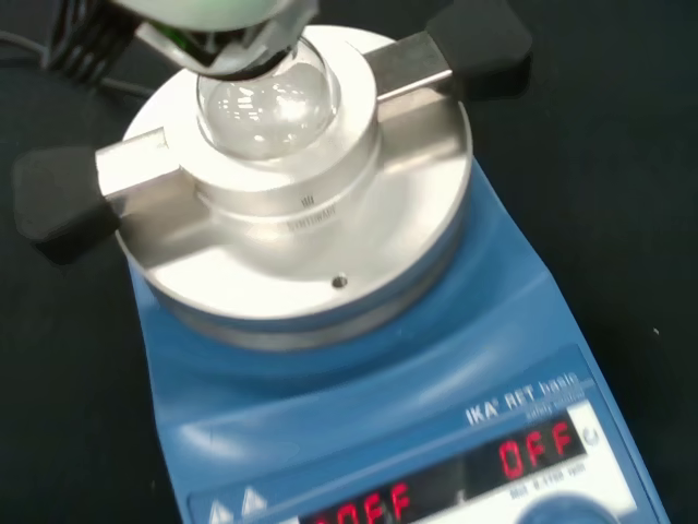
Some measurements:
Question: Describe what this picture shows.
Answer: A rounded glass vessel sits in a silver metal holder with two black handles, on top of a blue lab device with a red digital display, against a dark surface.

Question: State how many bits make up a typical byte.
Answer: Eight bits.

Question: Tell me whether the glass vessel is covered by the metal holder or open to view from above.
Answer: It sits in the metal holder with its rounded glass partly visible from above.

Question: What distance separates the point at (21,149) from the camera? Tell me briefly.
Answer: Maybe 39.9 centimetres.

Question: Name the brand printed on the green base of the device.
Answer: The base is blue, not green; it says IKA.

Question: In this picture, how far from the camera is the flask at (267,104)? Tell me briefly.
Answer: Roughly 21.6 centimetres.

